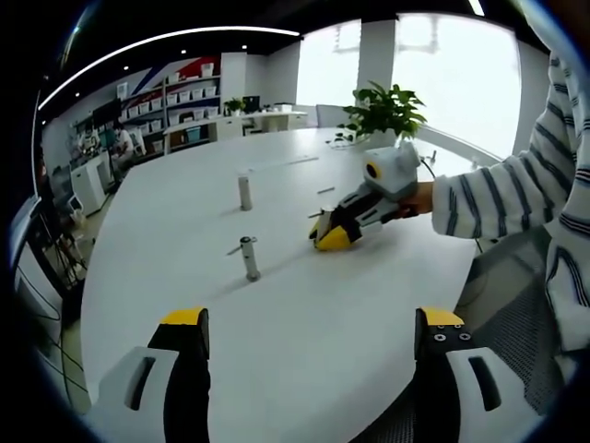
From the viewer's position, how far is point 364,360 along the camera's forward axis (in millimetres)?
160

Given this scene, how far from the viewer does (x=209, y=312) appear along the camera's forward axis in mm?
193

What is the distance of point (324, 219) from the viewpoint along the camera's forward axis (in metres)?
0.269

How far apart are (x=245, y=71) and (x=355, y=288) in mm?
5722

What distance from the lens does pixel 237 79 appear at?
3729 millimetres

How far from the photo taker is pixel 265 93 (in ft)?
14.778

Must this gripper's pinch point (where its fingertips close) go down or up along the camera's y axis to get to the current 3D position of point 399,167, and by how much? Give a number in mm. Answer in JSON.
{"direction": "up", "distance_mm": 137}

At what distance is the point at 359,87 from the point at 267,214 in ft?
10.004

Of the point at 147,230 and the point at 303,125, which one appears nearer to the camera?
the point at 147,230

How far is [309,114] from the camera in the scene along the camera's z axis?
11.671ft

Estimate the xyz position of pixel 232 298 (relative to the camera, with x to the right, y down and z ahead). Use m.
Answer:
(-0.093, 0.089, 0.213)

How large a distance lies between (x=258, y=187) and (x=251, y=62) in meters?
5.577

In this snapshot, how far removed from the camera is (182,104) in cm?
326.6

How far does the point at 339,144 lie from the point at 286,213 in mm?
672

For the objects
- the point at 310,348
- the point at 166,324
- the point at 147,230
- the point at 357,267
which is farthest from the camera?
the point at 147,230

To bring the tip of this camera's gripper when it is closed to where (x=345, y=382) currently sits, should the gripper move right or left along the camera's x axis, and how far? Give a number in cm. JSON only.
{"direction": "right", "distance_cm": 3.1}

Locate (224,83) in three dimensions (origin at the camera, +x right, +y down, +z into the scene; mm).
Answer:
(-2114, -3546, 3588)

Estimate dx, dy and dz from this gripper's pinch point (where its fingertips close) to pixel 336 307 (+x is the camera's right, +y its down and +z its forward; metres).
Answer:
(0.030, 0.038, 0.099)

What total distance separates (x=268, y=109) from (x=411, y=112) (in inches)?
129.07

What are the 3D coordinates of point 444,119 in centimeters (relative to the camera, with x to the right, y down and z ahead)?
(164.6, -128.2, 167.7)

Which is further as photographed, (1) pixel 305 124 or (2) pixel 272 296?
(1) pixel 305 124

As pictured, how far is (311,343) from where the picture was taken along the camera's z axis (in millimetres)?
177

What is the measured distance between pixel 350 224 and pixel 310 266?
82 mm

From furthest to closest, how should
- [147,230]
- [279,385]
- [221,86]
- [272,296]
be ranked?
[221,86] → [147,230] → [272,296] → [279,385]

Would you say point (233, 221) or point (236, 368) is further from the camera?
point (233, 221)

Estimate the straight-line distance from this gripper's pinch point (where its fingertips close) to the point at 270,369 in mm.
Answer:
97

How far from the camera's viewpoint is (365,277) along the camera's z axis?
0.254 metres
